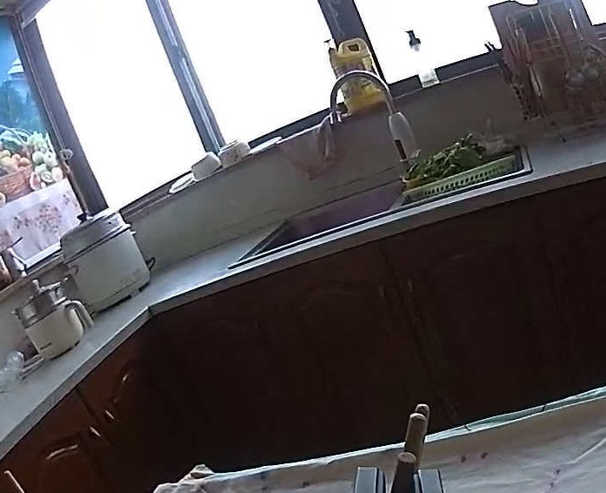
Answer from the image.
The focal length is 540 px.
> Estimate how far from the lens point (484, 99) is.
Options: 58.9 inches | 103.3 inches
58.9 inches
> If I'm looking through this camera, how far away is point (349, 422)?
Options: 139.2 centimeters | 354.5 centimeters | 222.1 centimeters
139.2 centimeters
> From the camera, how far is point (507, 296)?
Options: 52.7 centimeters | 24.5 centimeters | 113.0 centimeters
113.0 centimeters
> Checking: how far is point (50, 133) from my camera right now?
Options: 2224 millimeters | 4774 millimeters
2224 millimeters
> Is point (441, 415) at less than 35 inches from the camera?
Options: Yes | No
No
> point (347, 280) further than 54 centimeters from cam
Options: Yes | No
Yes
